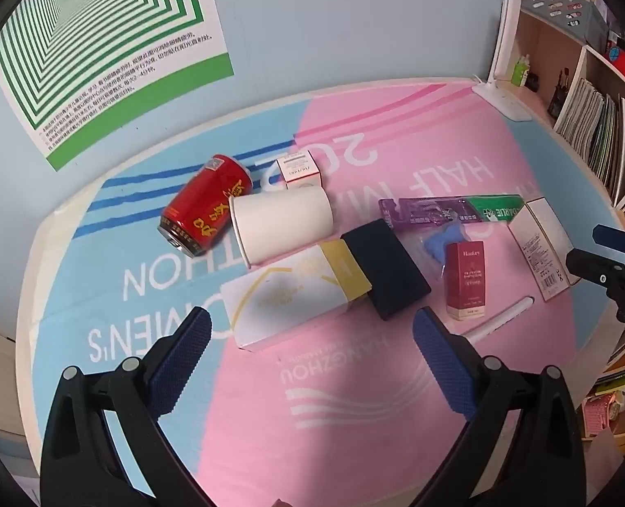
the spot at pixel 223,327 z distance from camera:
0.228 meters
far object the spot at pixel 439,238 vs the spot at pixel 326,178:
The spot at pixel 326,178
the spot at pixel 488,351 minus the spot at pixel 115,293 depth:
-0.068 meters
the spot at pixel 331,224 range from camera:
0.231 meters
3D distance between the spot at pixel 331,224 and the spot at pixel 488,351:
0.200 meters
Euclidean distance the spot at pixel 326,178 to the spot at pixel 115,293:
0.319 meters
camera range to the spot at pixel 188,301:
0.244 meters
